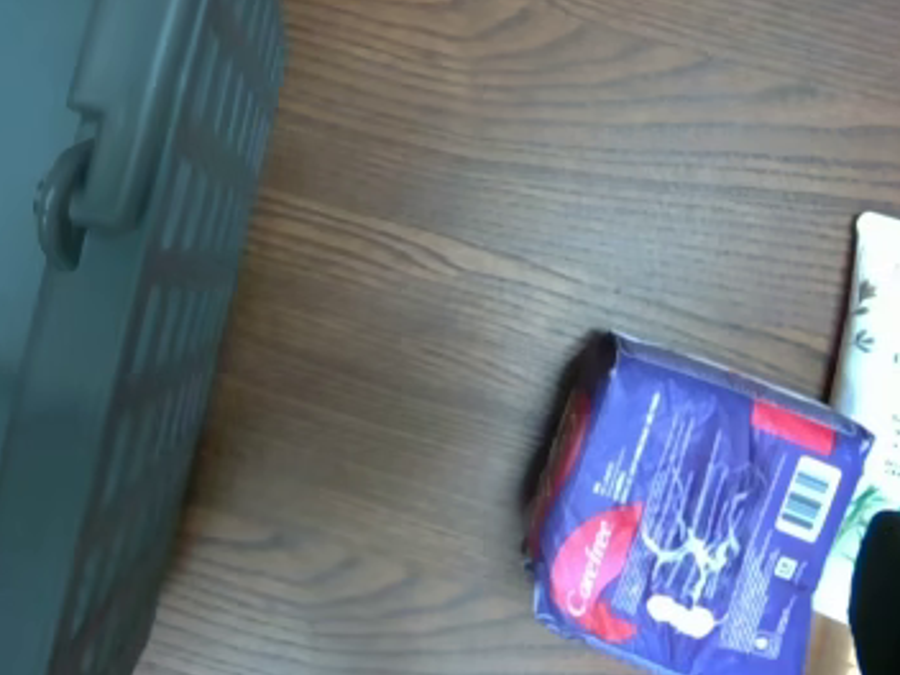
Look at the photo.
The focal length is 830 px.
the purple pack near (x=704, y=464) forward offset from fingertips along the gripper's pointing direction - 20.6 cm.
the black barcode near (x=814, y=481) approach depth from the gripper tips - 20.3 cm.
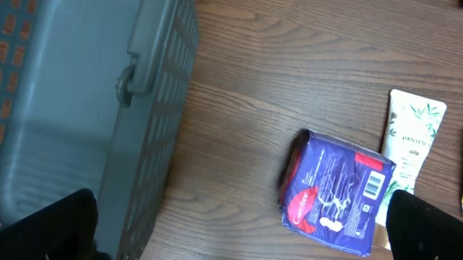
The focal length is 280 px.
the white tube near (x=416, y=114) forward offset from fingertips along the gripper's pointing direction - 27.0 cm.
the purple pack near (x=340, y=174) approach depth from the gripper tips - 20.4 cm.
